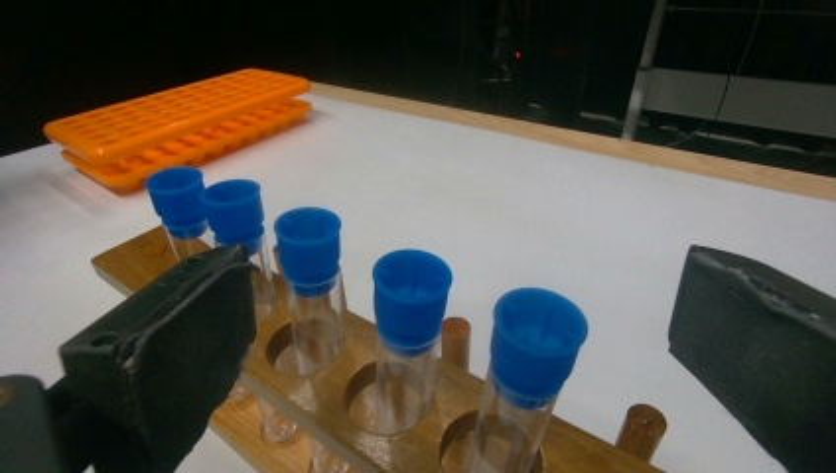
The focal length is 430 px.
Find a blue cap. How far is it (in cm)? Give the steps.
Position in the image: (411, 272)
Endpoints: (412, 251), (412, 355)
Span in pixels = 355 − 251 = 104 px
Physical span ≈ 2.3 cm
Depth = focal length × physical span / span in pixels = 430 × 2.3 / 104 = 9.5 cm
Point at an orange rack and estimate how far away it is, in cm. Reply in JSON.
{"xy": [184, 125], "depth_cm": 40.6}
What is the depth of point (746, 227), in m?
0.309
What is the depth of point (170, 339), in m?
0.060
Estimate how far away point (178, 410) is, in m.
0.063
